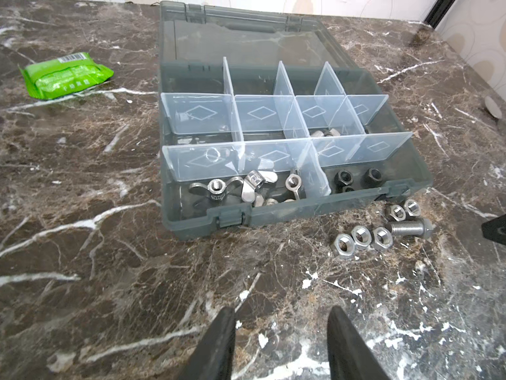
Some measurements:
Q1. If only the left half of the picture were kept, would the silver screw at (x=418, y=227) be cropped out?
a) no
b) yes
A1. b) yes

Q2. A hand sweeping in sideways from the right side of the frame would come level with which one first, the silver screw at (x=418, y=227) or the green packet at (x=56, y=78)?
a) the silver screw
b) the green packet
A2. a) the silver screw

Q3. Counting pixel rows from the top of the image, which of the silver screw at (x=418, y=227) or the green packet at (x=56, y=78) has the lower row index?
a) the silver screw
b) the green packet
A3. b) the green packet

